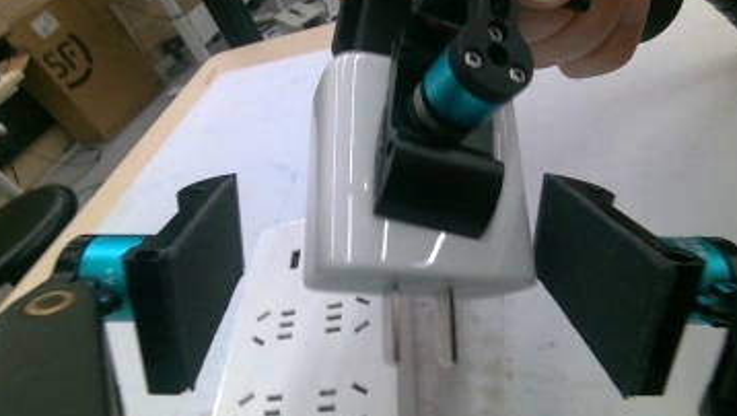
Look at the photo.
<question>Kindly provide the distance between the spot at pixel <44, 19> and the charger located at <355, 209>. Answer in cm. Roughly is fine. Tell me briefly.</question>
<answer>About 255 cm, straight-line.</answer>
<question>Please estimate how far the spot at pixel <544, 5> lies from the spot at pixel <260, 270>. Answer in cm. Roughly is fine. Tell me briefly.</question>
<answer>19 cm</answer>
